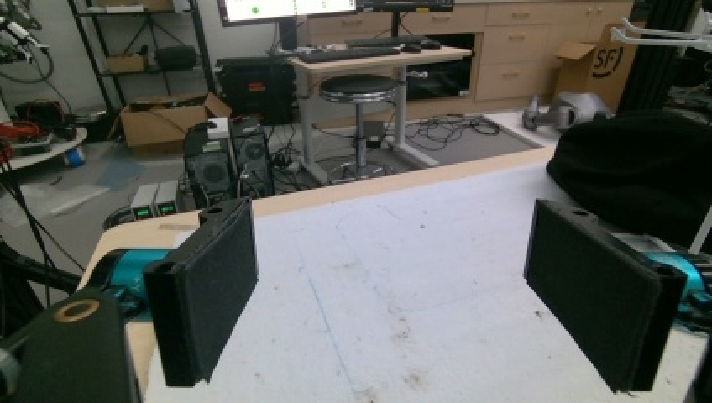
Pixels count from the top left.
Depth-wise, which is further back, the point at column 449, row 108 or the point at column 76, row 247?
=> the point at column 449, row 108
What's the distance to the point at column 183, row 133 from the camera position in meters?
=> 2.31 meters
How far away from the viewer does the point at column 104, row 88 sit in meters?
=> 2.55 meters
How far is the point at column 445, row 101 from me, looking through this camera in meters?
=> 2.84 meters
Please tell me whether the point at column 635, row 158 or the point at column 491, row 103 is farther from the camera.
=> the point at column 491, row 103
Distance, the point at column 449, row 108 to the point at column 183, row 133 in meters?
=> 1.94 meters
need distance the point at column 635, row 158 to the point at column 104, row 88
[meters]
=> 3.08 meters
need distance the point at column 76, row 247 to the point at column 491, row 103
[meters]
=> 2.85 meters
